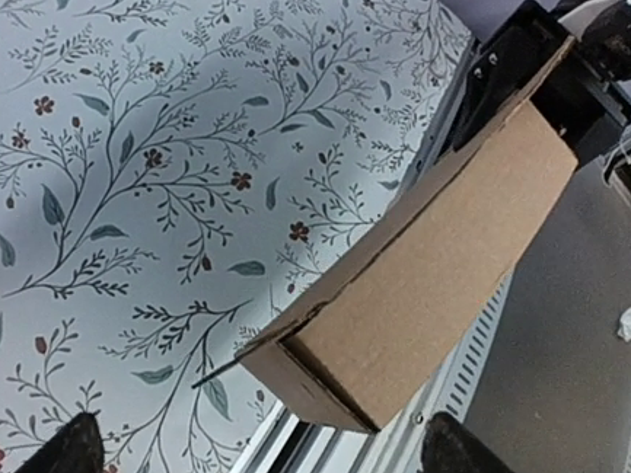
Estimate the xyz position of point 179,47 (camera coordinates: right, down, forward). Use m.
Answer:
(-0.120, -0.169, 0.408)

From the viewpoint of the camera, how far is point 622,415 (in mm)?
573

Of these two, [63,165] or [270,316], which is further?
[270,316]

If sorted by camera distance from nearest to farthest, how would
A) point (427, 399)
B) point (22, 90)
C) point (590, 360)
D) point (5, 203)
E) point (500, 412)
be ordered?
point (5, 203)
point (22, 90)
point (427, 399)
point (500, 412)
point (590, 360)

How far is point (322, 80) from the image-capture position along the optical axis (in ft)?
1.583

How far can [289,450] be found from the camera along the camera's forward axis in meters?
0.345

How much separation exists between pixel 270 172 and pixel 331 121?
0.312ft

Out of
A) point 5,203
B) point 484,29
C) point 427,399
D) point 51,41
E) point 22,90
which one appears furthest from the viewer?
point 484,29

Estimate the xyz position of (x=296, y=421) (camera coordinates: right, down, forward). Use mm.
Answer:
(-12, 138, 354)

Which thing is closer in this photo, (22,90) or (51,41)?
(22,90)

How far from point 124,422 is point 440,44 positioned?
1.915ft

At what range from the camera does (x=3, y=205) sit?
0.293 meters

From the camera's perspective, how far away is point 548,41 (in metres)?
0.259

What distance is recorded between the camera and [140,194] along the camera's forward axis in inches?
13.73

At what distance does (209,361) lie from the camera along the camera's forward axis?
1.101ft

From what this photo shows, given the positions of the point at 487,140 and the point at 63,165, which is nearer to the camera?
the point at 487,140

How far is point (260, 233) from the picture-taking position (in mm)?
390

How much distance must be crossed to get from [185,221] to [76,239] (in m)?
0.083

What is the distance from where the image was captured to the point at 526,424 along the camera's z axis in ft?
1.542

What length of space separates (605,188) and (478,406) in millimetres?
495

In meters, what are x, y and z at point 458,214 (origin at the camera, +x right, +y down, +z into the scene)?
(0.059, -0.008, 0.200)

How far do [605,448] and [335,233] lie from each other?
466 mm

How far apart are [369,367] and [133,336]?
0.202 metres
